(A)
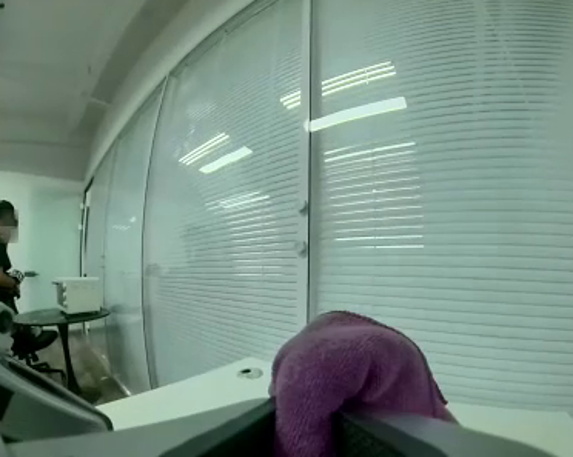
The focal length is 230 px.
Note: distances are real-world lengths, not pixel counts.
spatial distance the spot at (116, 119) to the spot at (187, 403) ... 2.94 metres
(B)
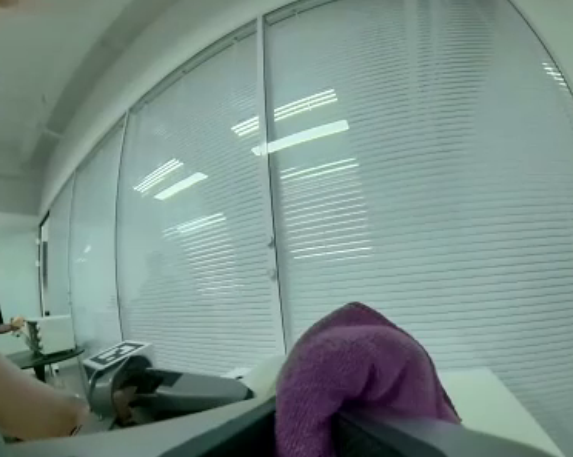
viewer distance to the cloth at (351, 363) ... 0.08 metres
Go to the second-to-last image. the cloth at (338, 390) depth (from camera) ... 0.08 metres
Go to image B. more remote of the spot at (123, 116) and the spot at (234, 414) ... the spot at (123, 116)
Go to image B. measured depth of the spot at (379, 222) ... 0.64 metres
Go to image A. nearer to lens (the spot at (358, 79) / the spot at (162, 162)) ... the spot at (358, 79)
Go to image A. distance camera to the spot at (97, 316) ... 1.39 metres
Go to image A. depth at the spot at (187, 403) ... 0.35 metres
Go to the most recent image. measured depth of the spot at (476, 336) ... 0.46 metres
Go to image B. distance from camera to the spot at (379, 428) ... 0.05 metres
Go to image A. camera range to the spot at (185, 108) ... 1.19 metres
